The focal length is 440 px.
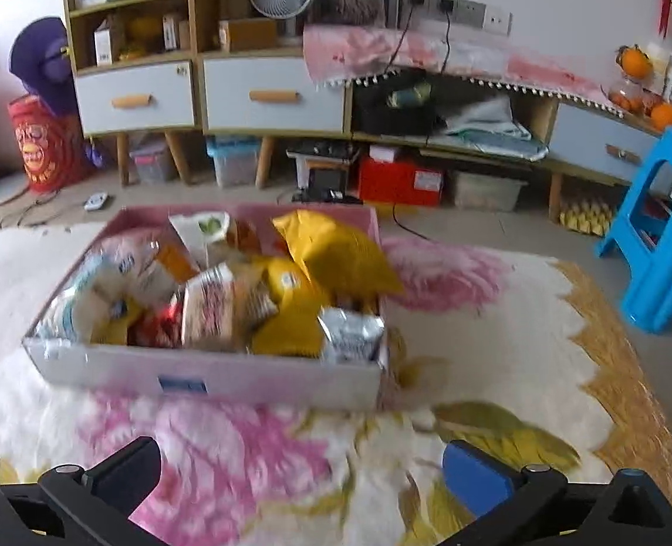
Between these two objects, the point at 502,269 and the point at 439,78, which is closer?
the point at 502,269

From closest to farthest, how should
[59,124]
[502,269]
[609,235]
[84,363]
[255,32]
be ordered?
[84,363], [502,269], [255,32], [609,235], [59,124]

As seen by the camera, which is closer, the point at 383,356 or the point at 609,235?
the point at 383,356

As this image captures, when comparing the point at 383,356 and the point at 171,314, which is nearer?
the point at 383,356

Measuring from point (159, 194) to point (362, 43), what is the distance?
2.339 ft

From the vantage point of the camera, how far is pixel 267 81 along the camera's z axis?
40.56 inches

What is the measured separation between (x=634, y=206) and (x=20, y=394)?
130.0 cm

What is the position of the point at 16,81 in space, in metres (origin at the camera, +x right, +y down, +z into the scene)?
(-1.185, -0.798, 1.222)

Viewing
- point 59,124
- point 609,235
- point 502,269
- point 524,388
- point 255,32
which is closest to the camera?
point 524,388

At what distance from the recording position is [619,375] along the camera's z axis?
313 mm

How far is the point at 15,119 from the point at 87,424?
1393 millimetres

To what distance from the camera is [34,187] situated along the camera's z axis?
1.25 m

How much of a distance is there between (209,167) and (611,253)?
125.4cm

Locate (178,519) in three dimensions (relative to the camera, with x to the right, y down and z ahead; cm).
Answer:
(-8.7, 13.4, 20.1)

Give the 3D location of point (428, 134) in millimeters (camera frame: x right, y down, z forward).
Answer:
(242, -365, 1086)

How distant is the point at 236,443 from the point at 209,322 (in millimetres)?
76

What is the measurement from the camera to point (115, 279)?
0.975ft

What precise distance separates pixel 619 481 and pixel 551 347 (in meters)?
0.29

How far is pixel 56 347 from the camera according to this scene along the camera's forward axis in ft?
0.80

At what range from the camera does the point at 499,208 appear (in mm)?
1230

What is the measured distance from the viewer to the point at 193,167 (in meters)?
1.27

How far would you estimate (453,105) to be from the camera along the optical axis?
43.18 inches

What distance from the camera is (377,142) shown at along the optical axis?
45.47 inches
